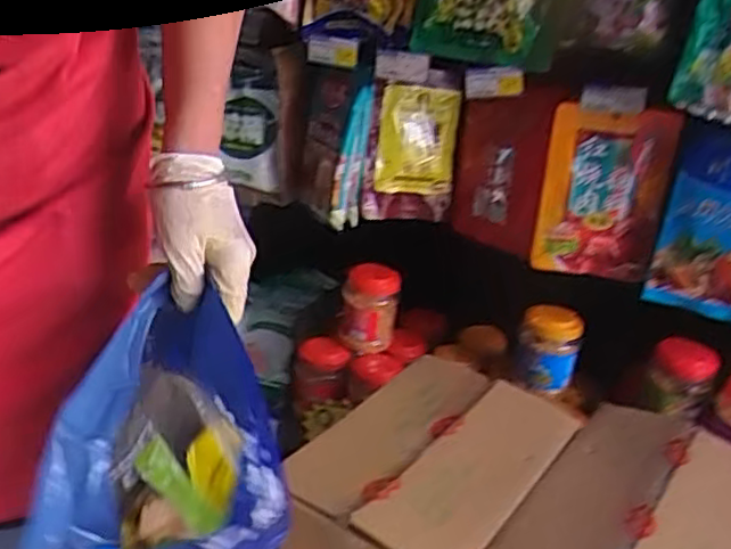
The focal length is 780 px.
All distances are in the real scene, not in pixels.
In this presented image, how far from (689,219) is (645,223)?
0.190ft

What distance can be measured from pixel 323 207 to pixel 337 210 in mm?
24

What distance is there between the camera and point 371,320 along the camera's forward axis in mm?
1309

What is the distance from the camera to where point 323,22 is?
1.14 m

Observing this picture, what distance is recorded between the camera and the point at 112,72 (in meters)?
0.55

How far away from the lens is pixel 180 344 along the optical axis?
573 millimetres

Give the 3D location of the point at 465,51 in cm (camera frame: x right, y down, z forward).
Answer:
(13.5, -30.2, 105.5)

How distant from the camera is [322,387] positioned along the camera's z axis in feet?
4.20

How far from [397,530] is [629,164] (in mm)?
601

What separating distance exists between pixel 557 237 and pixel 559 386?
0.23 m

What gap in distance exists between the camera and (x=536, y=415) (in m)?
1.09

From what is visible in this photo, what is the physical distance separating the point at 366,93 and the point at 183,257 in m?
0.69

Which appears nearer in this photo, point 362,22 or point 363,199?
point 362,22

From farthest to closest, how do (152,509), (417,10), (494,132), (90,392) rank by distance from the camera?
(494,132), (417,10), (152,509), (90,392)

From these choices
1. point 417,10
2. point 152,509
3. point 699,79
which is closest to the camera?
point 152,509

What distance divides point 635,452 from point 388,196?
0.52m

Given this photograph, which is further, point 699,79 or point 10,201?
point 699,79

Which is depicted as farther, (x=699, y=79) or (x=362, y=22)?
(x=362, y=22)

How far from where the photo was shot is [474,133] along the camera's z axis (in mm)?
1222

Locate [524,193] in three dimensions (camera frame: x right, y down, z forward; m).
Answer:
(0.233, -0.120, 1.141)

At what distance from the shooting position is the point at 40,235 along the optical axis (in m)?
0.54

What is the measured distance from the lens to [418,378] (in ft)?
3.62

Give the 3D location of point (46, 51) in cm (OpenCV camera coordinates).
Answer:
(-19.5, -13.6, 47.5)
